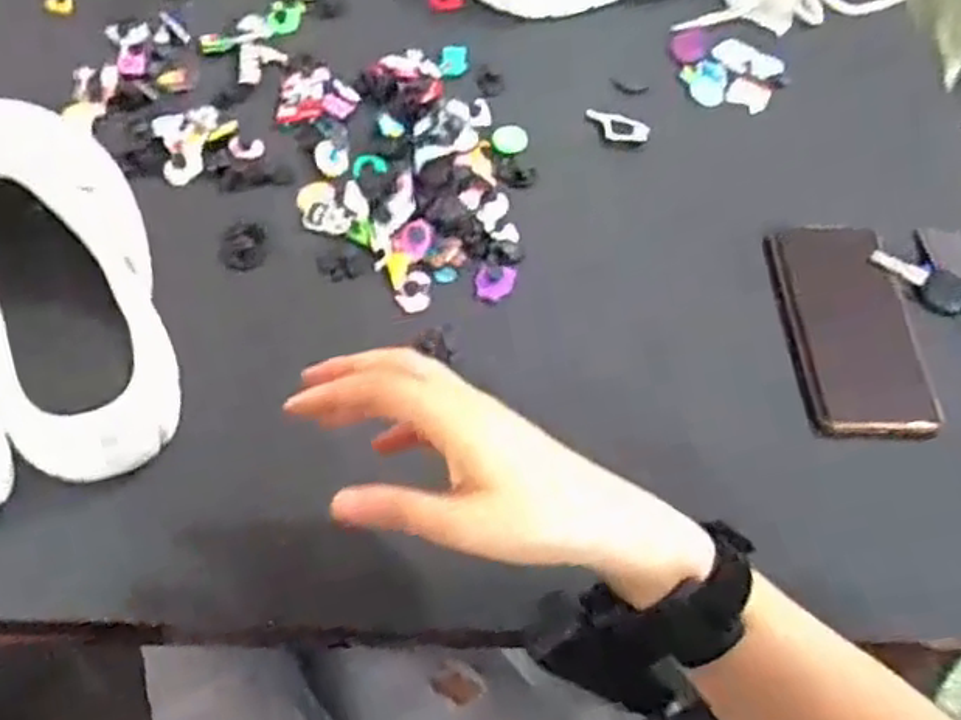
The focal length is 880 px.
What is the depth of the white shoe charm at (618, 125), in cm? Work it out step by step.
Opposite edges: (586, 120), (650, 129)
Physical size ≈ 4.7 cm
Size in pixels = √((650 − 586)² + (129 − 120)²) = 65 px
Depth = focal length × physical size ÷ size in pixels = 880 × 4.7 ÷ 65 = 63.6 cm
